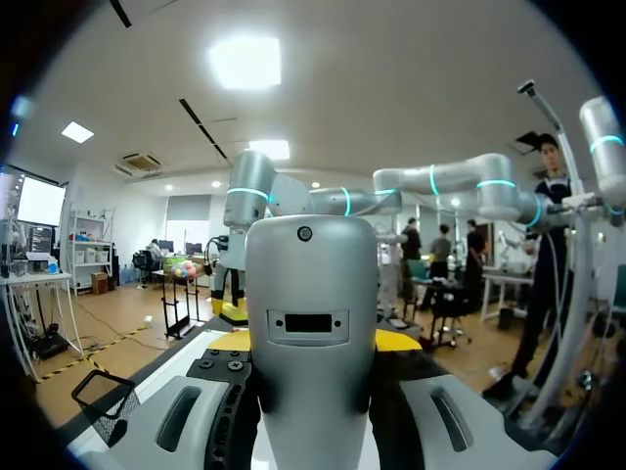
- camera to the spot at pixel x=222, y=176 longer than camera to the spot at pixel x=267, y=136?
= Yes.
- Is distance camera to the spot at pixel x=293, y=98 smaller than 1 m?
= No.
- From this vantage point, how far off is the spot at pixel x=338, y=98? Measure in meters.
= 1.85
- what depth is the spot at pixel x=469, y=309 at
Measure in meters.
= 2.07
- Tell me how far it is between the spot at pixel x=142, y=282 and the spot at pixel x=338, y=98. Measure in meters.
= 5.33
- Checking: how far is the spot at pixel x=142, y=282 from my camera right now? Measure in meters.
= 3.53
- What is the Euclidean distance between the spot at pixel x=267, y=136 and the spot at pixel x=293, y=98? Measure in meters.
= 0.94
